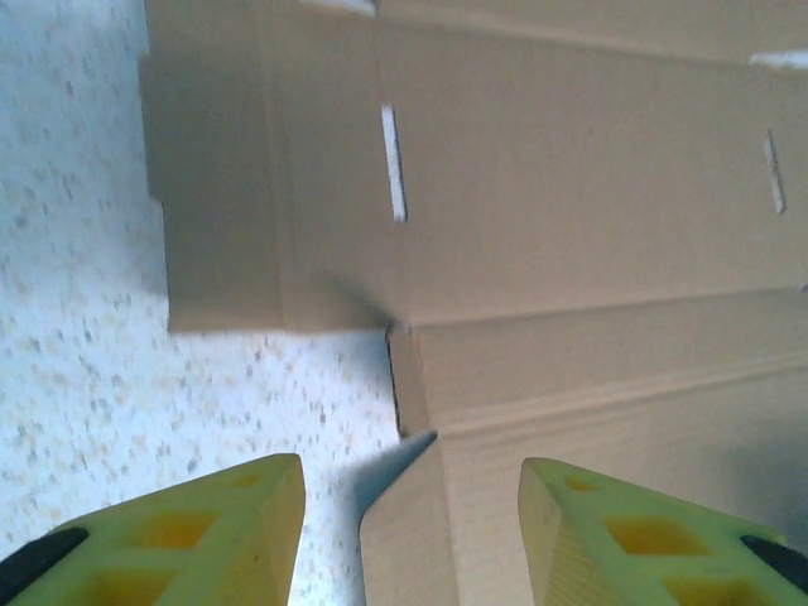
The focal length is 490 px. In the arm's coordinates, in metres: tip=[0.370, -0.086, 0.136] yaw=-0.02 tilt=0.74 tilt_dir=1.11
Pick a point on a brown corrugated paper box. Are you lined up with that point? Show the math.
Brown corrugated paper box: at (573, 230)
Going straight down, the gripper lands at: (306, 432)
Gap right in the image ≈ 0.141 m
Gap up in the image ≈ 0.104 m
Image right, in the arm's axes = (cos(yaw), sin(yaw)) = (cos(-0.02), sin(-0.02)) = (1.000, -0.020)
Image up, in the arm's axes = (-sin(yaw), cos(yaw)) = (0.020, 1.000)
Move = gap right * image right + gap up * image up = 0.141 * (1.000, -0.020) + 0.104 * (0.020, 1.000) = (0.143, 0.101) m
Goal = tip + move = (0.370, -0.086) + (0.143, 0.101) = (0.513, 0.015) m
Length of the move = sqrt(0.143^2 + 0.101^2) = 0.175 m
Lined up (within 0.02 m)? 0.175 >= 0.02, so no
